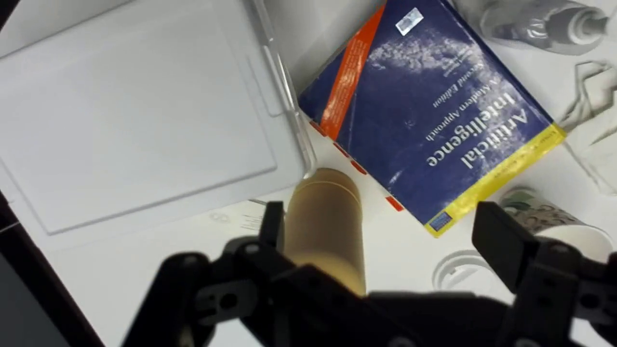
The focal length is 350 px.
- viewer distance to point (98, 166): 36.2 cm
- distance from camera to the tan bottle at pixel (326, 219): 35.9 cm
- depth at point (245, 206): 51.6 cm
